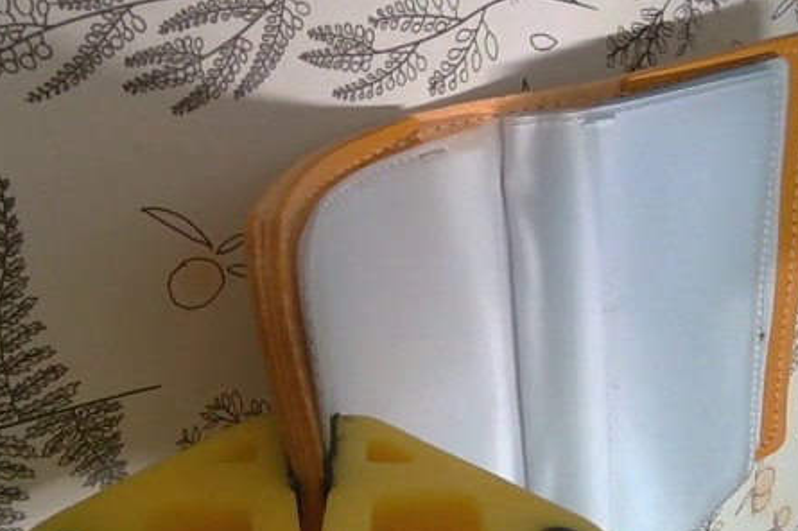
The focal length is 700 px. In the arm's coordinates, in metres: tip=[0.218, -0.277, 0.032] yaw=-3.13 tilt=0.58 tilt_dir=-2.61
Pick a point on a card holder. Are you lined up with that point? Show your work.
Card holder: pixel (547, 282)
Going straight down, the gripper lands at: (249, 399)
Gap right in the image: about 0.052 m
Gap up in the image: about 0.013 m
Image right, in the arm's axes = (cos(yaw), sin(yaw)) = (cos(-3.13), sin(-3.13)) = (-1.000, -0.012)
Image up, in the arm's axes = (-sin(yaw), cos(yaw)) = (0.012, -1.000)
Move = gap right * image right + gap up * image up = 0.052 * (-1.000, -0.012) + 0.013 * (0.012, -1.000) = (-0.052, -0.014) m
New position = tip + move = (0.218, -0.277) + (-0.052, -0.014) = (0.166, -0.291) m
Distance to move = sqrt((-0.052)^2 + (-0.014)^2) = 0.054 m
Lined up (within 0.02 m)? 0.054 >= 0.02, so no
